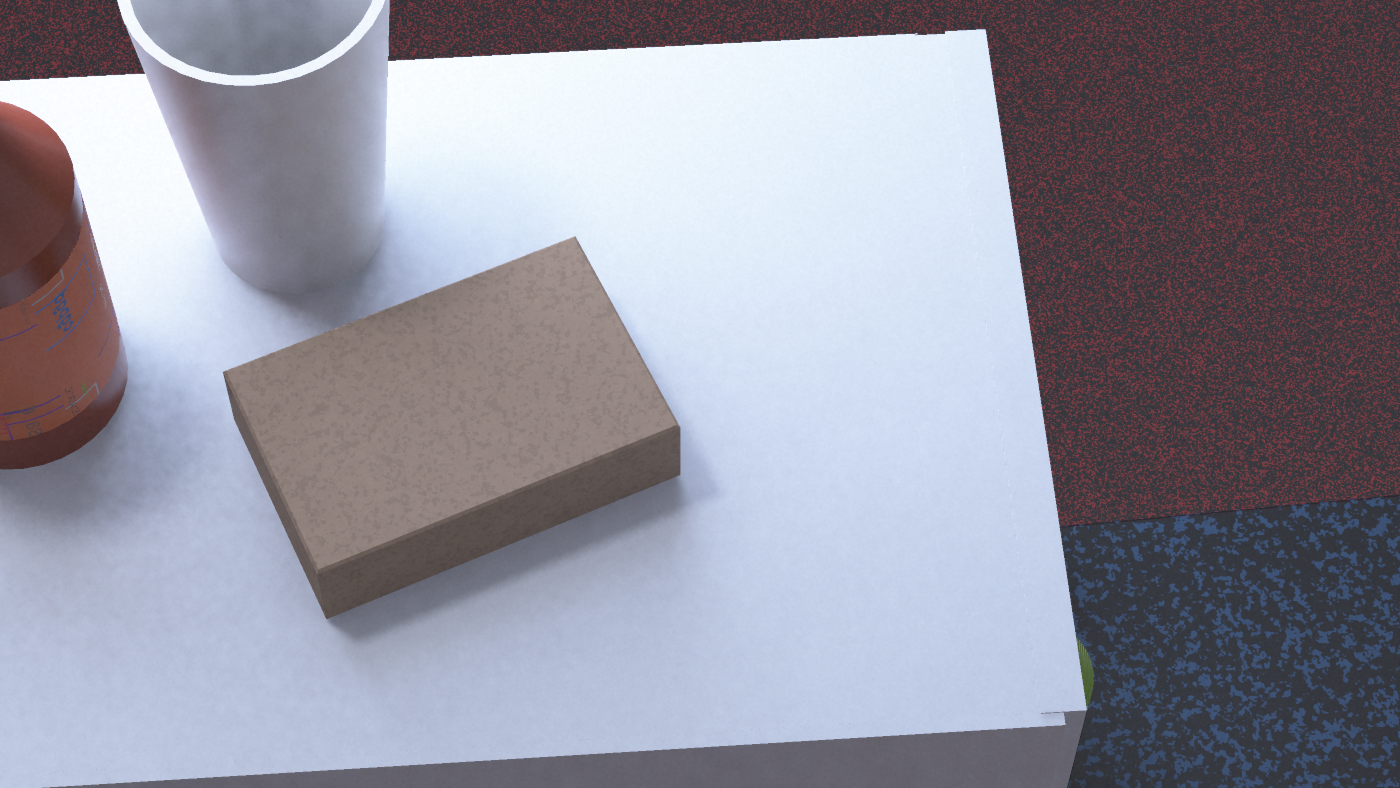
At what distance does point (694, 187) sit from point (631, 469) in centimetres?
10.2

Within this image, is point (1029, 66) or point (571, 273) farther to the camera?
point (1029, 66)

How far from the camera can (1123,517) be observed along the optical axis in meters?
2.398

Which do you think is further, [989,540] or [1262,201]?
[1262,201]

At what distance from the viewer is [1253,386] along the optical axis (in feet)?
8.073

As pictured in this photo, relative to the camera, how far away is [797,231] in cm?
85.9

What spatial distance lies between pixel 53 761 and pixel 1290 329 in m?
1.835

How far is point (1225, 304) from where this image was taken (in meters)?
2.501

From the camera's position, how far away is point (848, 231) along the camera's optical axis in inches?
33.81

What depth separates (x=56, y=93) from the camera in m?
0.882

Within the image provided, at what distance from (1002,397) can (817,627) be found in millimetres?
86

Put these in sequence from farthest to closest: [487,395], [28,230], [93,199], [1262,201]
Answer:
[1262,201], [93,199], [487,395], [28,230]

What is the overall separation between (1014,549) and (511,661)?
0.134 m

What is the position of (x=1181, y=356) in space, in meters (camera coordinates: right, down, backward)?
(0.384, -0.030, -2.475)

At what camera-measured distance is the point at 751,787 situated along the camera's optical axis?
31.47 inches

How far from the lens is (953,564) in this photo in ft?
2.638

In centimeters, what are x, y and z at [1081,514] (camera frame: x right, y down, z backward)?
(29.5, 9.3, -239.9)
